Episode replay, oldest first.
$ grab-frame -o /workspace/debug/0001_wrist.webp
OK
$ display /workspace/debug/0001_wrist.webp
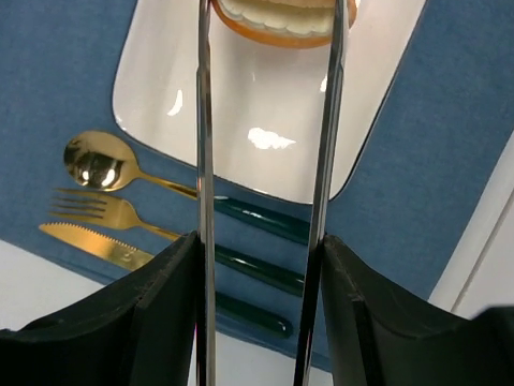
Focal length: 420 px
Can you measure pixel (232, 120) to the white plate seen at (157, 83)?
0.050 m

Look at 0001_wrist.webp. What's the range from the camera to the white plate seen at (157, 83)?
0.255 m

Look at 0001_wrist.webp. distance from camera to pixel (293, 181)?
0.258 m

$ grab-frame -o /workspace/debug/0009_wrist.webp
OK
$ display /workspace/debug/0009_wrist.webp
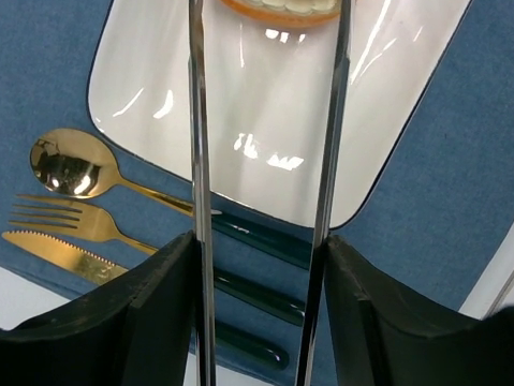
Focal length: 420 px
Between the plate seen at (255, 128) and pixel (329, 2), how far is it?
0.068 m

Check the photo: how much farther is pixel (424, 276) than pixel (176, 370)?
0.139 m

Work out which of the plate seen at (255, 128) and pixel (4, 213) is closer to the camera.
the plate seen at (255, 128)

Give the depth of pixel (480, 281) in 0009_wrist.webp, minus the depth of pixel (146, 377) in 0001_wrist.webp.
0.163 m

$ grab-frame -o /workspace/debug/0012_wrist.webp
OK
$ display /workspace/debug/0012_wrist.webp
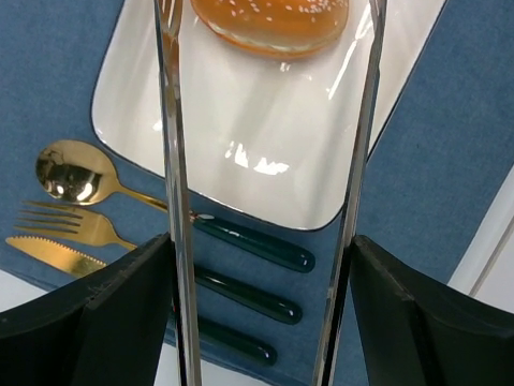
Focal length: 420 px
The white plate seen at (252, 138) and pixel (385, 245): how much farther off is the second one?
0.035 m

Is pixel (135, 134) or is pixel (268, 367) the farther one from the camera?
pixel (268, 367)

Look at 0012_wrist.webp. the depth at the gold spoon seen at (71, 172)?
0.265 m

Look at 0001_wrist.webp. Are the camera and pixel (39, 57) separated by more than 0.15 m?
yes

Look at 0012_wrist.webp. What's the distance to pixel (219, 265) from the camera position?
0.284 m

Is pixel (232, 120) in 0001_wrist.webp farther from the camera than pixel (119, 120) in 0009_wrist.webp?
yes

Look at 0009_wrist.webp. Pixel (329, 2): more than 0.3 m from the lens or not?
no

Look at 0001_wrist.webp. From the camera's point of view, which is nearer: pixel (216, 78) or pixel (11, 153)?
pixel (216, 78)

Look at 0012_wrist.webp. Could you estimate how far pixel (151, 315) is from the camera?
0.125 m

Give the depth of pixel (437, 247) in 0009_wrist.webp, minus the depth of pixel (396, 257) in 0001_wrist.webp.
-0.042 m

